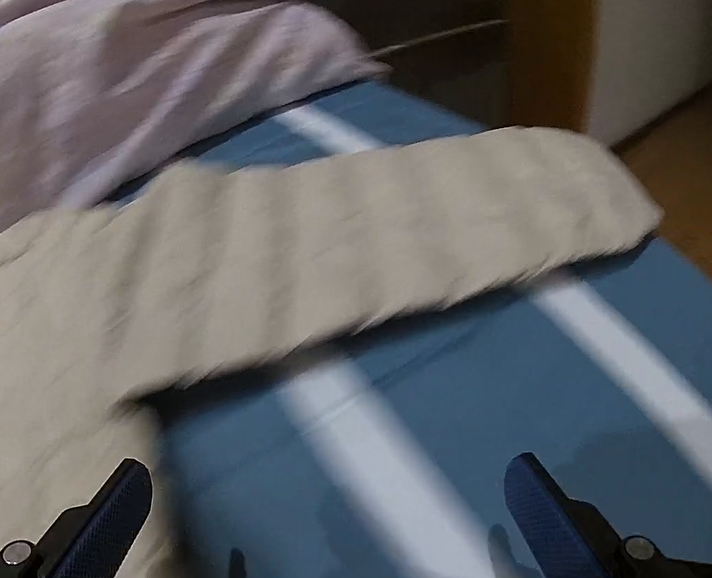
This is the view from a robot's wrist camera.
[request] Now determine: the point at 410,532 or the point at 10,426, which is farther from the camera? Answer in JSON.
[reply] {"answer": "point at 10,426"}
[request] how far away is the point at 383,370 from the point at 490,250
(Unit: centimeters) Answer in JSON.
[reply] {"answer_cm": 10.4}
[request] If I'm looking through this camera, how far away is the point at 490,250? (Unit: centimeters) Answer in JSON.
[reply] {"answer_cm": 26.4}
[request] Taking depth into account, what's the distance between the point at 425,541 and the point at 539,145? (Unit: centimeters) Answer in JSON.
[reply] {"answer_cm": 32.2}
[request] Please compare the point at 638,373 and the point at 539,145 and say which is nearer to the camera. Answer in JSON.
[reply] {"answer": "point at 638,373"}
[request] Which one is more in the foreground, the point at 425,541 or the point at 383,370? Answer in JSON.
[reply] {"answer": "point at 425,541"}
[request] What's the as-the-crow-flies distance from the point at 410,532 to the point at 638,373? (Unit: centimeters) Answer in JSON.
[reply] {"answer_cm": 16.6}
